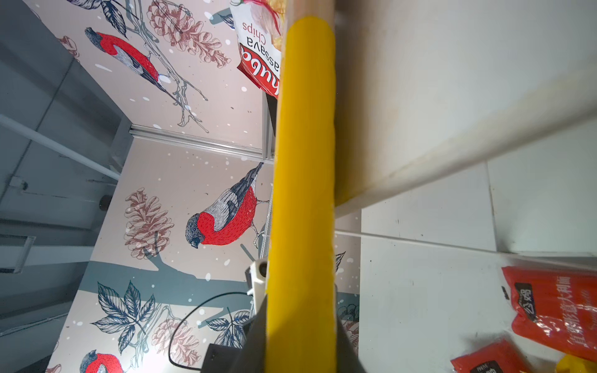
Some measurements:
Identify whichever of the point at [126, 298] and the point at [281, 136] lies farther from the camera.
point at [126, 298]

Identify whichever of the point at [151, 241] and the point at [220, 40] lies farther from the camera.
point at [151, 241]

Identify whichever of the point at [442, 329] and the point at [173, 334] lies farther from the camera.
point at [173, 334]

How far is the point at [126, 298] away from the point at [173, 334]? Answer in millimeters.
192

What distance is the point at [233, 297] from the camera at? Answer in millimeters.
742

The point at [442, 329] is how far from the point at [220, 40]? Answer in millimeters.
716

